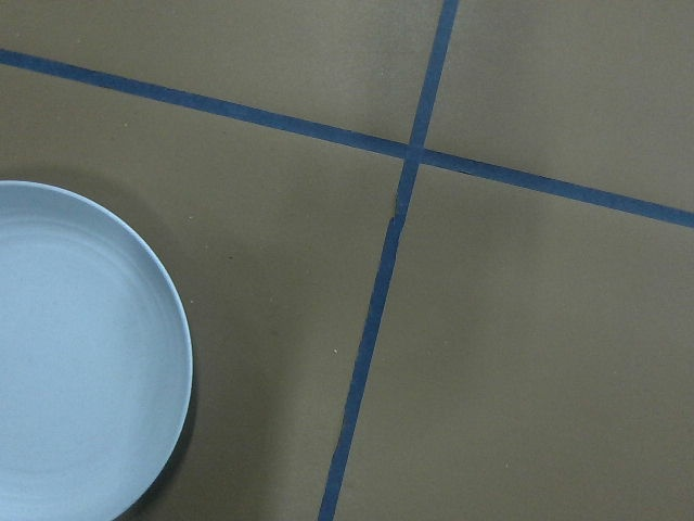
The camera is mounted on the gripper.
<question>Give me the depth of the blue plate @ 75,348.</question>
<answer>329mm</answer>
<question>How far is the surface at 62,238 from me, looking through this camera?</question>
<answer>327mm</answer>
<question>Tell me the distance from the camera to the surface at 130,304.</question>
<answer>328mm</answer>
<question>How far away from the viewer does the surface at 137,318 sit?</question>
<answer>328mm</answer>
